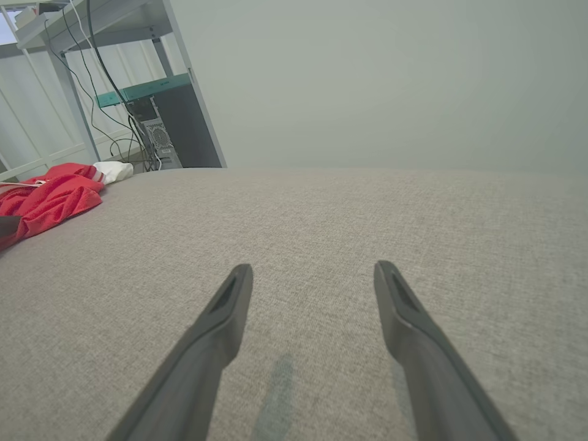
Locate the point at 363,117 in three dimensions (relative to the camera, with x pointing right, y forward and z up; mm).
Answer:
(132, 584, 194)

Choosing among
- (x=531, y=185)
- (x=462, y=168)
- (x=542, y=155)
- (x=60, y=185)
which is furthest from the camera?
(x=462, y=168)

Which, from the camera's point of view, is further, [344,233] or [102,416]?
[344,233]

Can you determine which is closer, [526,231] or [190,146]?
[526,231]

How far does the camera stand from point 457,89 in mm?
473

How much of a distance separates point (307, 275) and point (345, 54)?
510 mm

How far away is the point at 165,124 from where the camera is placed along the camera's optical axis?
1.465 m

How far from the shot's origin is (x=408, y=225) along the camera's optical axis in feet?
0.605

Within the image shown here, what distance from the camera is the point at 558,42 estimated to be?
1.244ft

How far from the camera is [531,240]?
0.147 metres

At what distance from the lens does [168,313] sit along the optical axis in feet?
0.521

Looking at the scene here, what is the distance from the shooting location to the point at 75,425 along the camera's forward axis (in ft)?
0.374

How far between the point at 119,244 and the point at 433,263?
9.34 inches

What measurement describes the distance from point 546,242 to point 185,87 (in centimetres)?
169.7

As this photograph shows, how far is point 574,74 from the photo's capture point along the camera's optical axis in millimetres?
384

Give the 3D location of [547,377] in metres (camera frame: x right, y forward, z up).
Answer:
(0.081, 0.086, -0.050)

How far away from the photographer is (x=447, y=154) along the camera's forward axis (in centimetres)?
52.7

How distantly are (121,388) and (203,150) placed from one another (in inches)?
66.01

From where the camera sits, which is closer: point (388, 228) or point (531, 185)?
point (388, 228)

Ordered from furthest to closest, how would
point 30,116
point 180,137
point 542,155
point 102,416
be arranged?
point 30,116 → point 180,137 → point 542,155 → point 102,416

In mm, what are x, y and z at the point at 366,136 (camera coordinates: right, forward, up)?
(143, 601, 162)

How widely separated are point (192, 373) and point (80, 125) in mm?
1763

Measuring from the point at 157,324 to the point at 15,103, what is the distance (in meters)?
2.567
